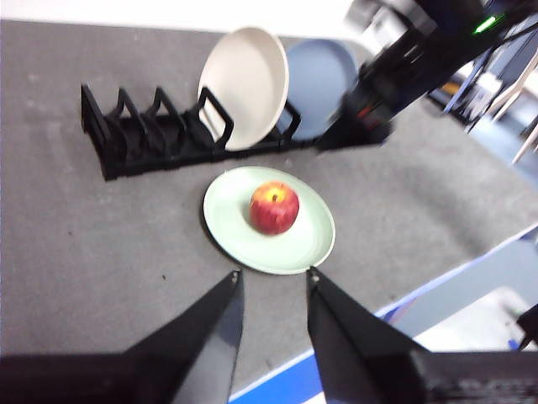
If you wanted to hide one of these under the other, which would go on top, the apple or the green plate near (288, 252)?
Answer:
the green plate
Is a small cleared corner of the counter enough for the apple if it's enough for the green plate near (288, 252)?
Answer:
yes
